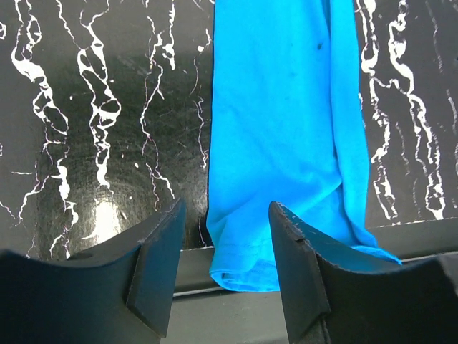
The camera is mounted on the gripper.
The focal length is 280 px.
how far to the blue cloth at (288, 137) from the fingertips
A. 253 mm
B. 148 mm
B. 148 mm
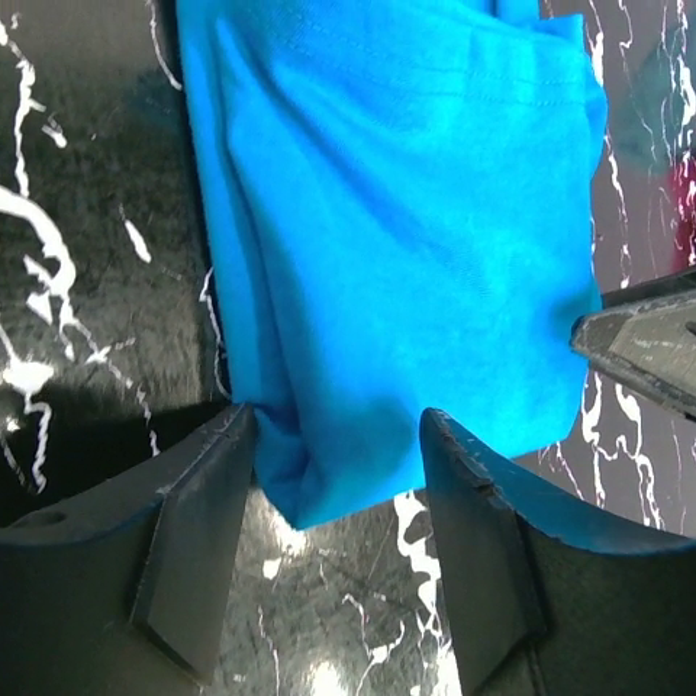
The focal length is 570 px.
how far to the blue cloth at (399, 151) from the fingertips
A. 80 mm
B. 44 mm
A. 80 mm
